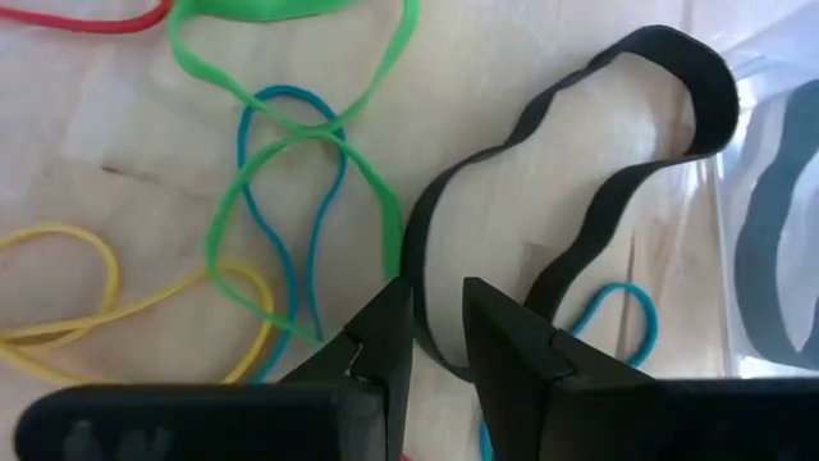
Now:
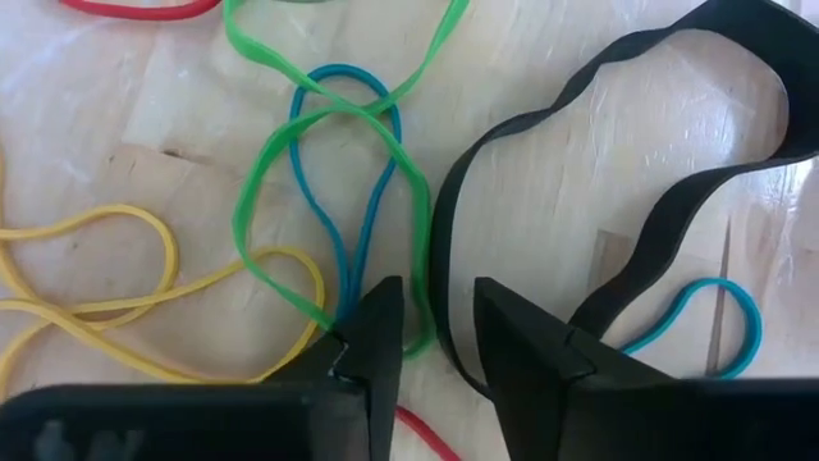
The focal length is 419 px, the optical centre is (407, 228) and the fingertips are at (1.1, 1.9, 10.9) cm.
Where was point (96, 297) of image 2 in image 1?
[30, 320]
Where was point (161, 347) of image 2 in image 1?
[105, 368]
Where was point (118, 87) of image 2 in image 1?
[52, 100]
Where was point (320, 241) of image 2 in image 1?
[266, 257]
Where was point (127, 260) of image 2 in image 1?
[64, 281]
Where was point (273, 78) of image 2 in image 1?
[218, 96]
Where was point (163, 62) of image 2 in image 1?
[101, 75]
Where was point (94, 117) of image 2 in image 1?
[25, 129]
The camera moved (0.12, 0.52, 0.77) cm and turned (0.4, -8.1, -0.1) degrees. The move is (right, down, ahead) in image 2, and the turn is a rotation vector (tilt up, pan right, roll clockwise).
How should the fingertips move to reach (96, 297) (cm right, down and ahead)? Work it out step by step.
Match in image 1: (30, 320)
Lens distortion: small
Without the rotation = (30, 320) rotated by (-0.4, 8.1, 0.1) degrees = (125, 313)
Parallax in x = 125 - 96 = 29 px
Pixels from centre = 125 - 407 = -282 px
Depth = (focal length * move right - pixels from centre * move ahead) / parallax = (419 * 0.12 - (-282) * 0.77) / 29 = (50.28 - (-217.14)) / 29 = 267.42 / 29 = 9.2 cm
Right of the camera = (x - centre x) * depth / focal length = (96 - 407) * 9.2 / 419 = -6.8 cm
Down from the camera = (y - centre y) * depth / focal length = (297 - 228) * 9.2 / 419 = 1.5 cm
Offset = (right, down, depth) - fingertips = (-6.8, 1.5, 9.2) - (1.1, 1.9, 10.9) = (-7.9, -0.4, -1.7) cm
Is that point where the fingertips would close? no
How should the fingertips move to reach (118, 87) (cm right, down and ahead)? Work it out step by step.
Match in image 1: (52, 100)
Lens distortion: small
Without the rotation = (52, 100) rotated by (-0.4, 8.1, 0.1) degrees = (144, 115)
Parallax in y = 115 - 87 = 28 px
Pixels from centre = 115 - 228 = -113 px
Depth = (focal length * move down - pixels from centre * move ahead) / parallax = (419 * 0.52 - (-113) * 0.77) / 28 = (217.88 - (-87.01)) / 28 = 304.89 / 28 = 10.9 cm
Right of the camera = (x - centre x) * depth / focal length = (118 - 407) * 10.9 / 419 = -7.5 cm
Down from the camera = (y - centre y) * depth / focal length = (87 - 228) * 10.9 / 419 = -3.7 cm
Offset = (right, down, depth) - fingertips = (-7.5, -3.7, 10.9) - (1.1, 1.9, 10.9) = (-8.6, -5.6, 0.0) cm
Is that point where the fingertips would close? no
